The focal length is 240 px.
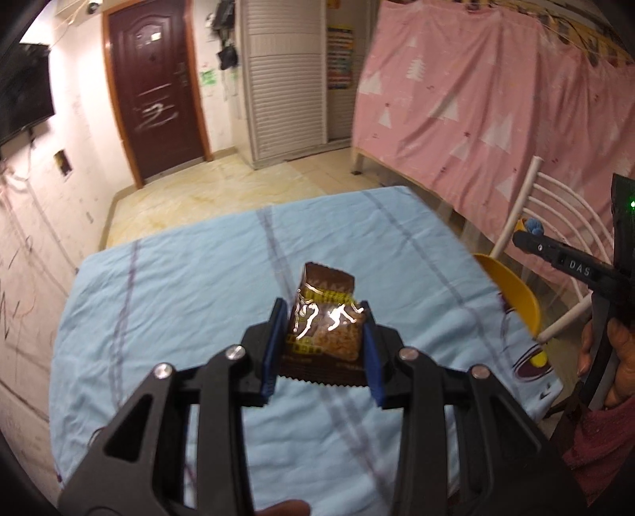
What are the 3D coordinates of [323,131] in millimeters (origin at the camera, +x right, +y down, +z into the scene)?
(25, -1172, 2218)

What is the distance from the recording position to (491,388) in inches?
2.14

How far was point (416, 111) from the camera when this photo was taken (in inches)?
50.06

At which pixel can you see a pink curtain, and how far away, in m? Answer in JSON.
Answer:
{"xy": [496, 91], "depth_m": 0.836}

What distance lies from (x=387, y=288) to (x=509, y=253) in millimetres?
1238

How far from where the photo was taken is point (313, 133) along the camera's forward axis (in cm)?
217.7

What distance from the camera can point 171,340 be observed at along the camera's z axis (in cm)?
19.7

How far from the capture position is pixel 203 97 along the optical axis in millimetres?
1845

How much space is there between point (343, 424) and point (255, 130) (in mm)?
2138

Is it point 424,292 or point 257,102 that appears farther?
point 257,102

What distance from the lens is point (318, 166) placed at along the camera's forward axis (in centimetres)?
211.3

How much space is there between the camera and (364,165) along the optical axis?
204.1 cm

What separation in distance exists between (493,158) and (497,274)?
0.951m

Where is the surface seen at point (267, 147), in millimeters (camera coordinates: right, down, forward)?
(-482, -924, 2025)

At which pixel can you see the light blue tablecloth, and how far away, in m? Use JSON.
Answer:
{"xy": [179, 302], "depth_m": 0.230}

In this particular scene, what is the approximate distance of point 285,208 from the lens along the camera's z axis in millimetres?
348

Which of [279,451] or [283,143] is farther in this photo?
[283,143]

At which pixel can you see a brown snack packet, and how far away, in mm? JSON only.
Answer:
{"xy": [326, 322], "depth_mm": 107}

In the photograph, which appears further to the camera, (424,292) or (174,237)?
(174,237)

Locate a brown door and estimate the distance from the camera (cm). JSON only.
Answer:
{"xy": [155, 87], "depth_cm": 151.9}

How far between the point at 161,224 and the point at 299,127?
1460mm
